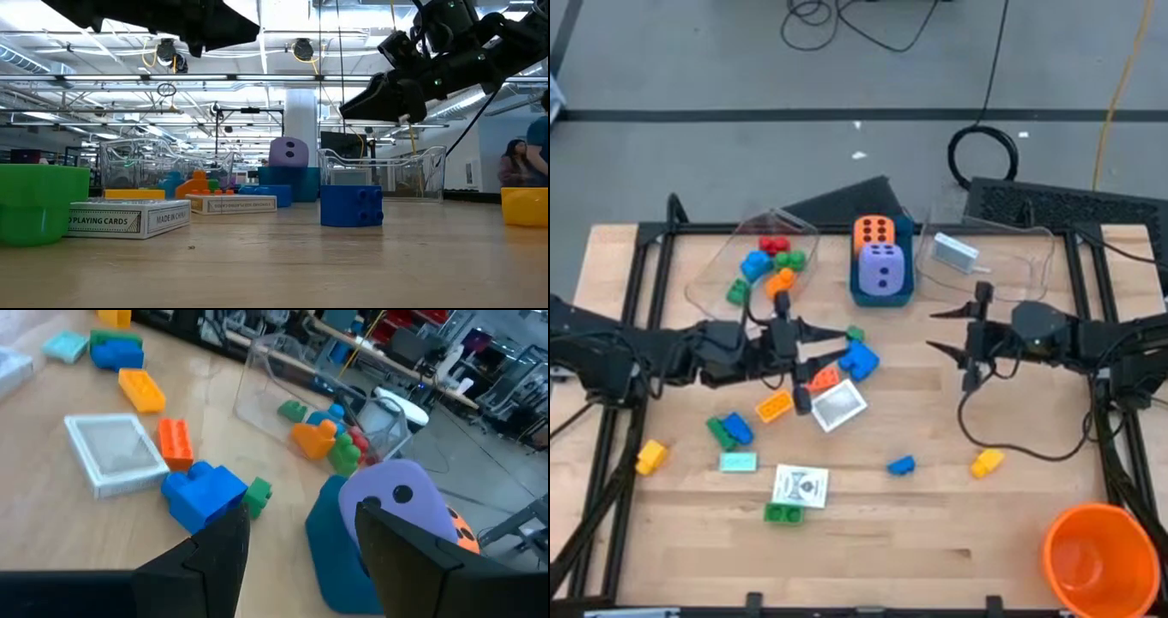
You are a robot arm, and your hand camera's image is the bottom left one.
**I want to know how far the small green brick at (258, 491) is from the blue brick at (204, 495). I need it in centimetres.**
5.8

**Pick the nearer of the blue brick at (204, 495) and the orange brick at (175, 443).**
blue brick

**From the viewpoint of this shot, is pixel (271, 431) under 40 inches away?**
Yes

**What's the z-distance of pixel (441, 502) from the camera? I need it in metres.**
0.224

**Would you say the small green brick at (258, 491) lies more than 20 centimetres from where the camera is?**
Yes

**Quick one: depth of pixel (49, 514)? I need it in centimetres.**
20.9

